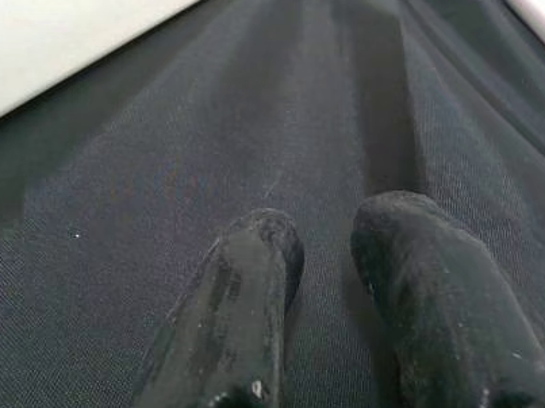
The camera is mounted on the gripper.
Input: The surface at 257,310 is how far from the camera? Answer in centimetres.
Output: 6.7 cm
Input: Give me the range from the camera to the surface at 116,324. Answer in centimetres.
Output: 11.4 cm
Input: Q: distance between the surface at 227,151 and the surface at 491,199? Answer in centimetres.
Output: 7.2 cm
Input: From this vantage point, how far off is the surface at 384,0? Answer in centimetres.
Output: 24.3 cm
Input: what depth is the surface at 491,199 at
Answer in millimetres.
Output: 136 mm
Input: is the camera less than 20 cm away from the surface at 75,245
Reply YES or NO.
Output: YES
